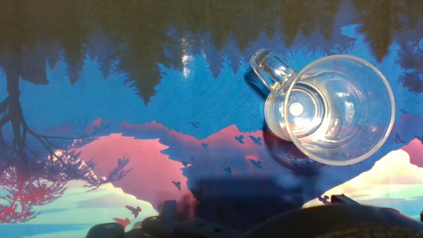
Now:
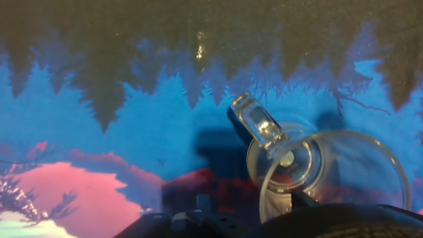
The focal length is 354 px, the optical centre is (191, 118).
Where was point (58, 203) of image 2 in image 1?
[114, 167]
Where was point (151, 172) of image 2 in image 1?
[188, 134]
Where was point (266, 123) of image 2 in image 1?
[282, 66]
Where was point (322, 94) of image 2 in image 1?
[318, 55]
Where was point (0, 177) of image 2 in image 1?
[64, 151]
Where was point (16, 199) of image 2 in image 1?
[79, 168]
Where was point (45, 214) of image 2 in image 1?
[104, 178]
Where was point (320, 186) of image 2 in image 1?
[326, 127]
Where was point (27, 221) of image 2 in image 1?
[89, 186]
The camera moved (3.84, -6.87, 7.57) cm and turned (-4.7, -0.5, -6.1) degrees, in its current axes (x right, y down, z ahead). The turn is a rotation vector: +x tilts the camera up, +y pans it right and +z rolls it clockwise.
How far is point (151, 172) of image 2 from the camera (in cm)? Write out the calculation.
Match in image 1: (188, 134)
Lens distortion: small
Without the rotation = (188, 134) rotated by (4.7, 0.5, 6.1) degrees = (191, 105)
Parallax in y = 105 - 172 = -67 px
Pixels from centre = 105 - 118 = -13 px
Depth = (focal length * move down - pixels from centre * move ahead) / parallax = (354 * (-6.87) - (-13) * 7.57) / (-67) = (-2431.98 - (-98.41)) / (-67) = -2333.57 / (-67) = 34.8 cm
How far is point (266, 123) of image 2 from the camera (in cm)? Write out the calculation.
Match in image 1: (282, 66)
Lens distortion: small
Without the rotation = (282, 66) rotated by (4.7, 0.5, 6.1) degrees = (293, 46)
Parallax in y = 46 - 123 = -77 px
Pixels from centre = 46 - 118 = -72 px
Depth = (focal length * move down - pixels from centre * move ahead) / parallax = (354 * (-6.87) - (-72) * 7.57) / (-77) = (-2431.98 - (-545.04)) / (-77) = -1886.94 / (-77) = 24.5 cm
